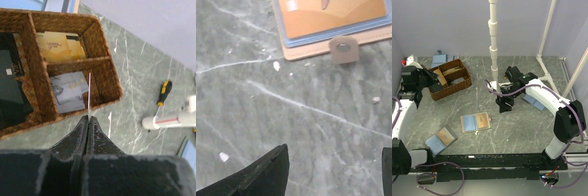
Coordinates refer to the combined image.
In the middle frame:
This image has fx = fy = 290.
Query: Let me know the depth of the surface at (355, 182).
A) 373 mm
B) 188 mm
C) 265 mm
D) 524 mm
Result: C) 265 mm
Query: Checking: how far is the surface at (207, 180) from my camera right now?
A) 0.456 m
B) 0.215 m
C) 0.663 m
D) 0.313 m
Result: D) 0.313 m
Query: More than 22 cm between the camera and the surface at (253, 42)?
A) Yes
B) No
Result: A) Yes
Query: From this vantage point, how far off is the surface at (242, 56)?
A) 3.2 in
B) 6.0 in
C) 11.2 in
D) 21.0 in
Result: C) 11.2 in
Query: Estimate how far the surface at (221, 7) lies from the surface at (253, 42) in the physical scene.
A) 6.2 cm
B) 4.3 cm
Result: B) 4.3 cm
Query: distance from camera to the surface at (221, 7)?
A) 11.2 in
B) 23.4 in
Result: A) 11.2 in
